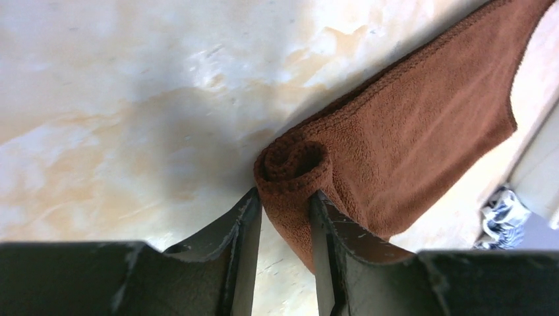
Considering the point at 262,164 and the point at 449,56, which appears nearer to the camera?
the point at 262,164

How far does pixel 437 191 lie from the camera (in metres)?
0.27

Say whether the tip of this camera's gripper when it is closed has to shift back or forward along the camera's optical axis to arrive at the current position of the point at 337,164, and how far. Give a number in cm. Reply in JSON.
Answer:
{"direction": "forward", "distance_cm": 1.9}

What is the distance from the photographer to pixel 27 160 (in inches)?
3.49

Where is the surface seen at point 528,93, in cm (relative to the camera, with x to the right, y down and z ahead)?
(29.0, -7.7, 33.4)

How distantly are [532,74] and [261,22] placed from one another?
354mm

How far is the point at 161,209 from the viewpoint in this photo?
124 millimetres

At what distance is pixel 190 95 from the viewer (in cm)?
10.9

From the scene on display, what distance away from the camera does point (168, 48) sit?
9.8 centimetres

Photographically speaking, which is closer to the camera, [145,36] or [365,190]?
[145,36]

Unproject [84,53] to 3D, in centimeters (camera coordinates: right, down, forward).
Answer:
(-6.1, -3.2, 8.5)

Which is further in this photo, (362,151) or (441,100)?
(441,100)

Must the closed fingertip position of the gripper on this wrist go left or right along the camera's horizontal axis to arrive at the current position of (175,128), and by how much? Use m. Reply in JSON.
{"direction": "left", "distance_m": 0.043}

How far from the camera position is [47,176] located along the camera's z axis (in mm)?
94

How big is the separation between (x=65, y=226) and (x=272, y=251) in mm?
114

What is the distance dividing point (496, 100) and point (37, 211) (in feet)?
1.08

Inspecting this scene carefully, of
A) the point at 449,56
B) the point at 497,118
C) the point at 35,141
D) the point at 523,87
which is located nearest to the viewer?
the point at 35,141

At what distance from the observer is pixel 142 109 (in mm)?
101

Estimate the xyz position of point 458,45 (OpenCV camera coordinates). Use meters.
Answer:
(0.114, -0.074, 0.185)

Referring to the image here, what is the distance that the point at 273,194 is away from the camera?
138 millimetres

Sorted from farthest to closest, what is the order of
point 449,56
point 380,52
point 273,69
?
1. point 449,56
2. point 380,52
3. point 273,69

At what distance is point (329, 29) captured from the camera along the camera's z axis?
0.13 metres

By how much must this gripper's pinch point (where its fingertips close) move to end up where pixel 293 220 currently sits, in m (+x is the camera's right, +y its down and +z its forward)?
(0.005, 0.013, 0.000)

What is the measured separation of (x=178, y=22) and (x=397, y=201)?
0.21 meters

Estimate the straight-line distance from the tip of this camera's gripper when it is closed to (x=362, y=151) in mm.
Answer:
60

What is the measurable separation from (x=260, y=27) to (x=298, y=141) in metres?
0.06
